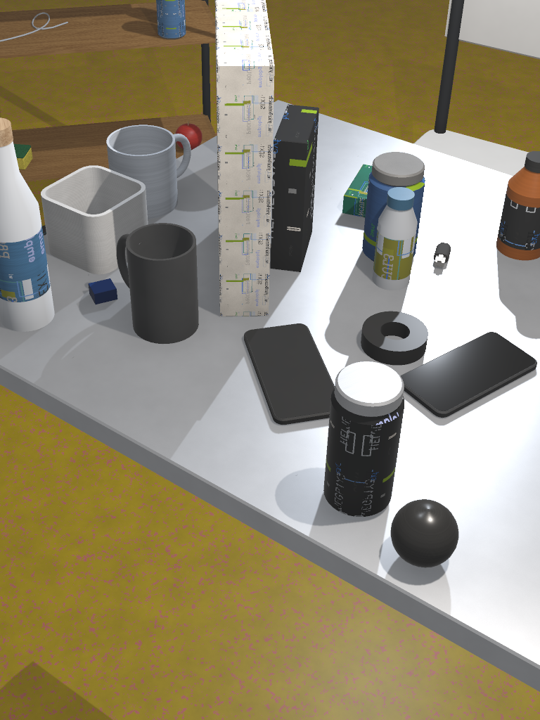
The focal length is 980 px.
range the ball at (424, 533) to pixel (505, 351) ... 32.0 centimeters
farther object (the jar at (363, 438) | the phone at (467, 374)) ... The phone
estimated depth of pixel (268, 364) ... 102.3 centimeters
camera-to-ball at (424, 533) distance ... 79.5 centimeters
pixel (535, 2) or pixel (34, 84) farther away ... Pixel (34, 84)
